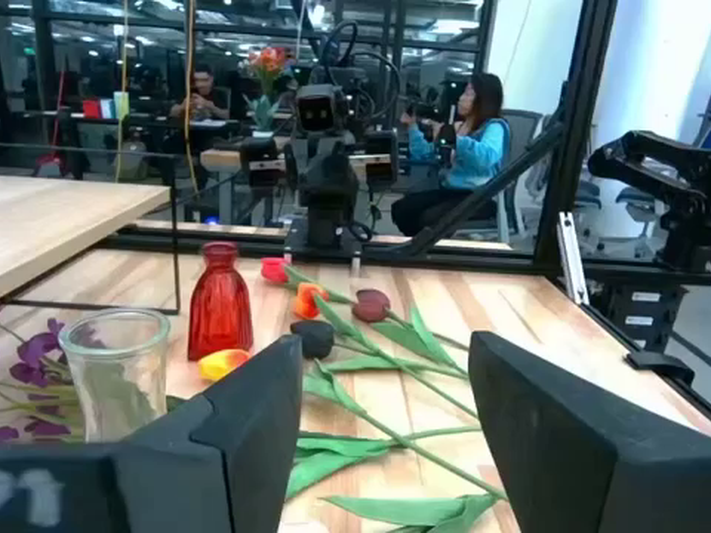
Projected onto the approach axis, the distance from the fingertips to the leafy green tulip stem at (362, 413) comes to 231mm.
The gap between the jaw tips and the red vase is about 358mm.
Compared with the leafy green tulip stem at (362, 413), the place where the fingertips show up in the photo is higher.
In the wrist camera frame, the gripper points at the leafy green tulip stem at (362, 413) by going down.
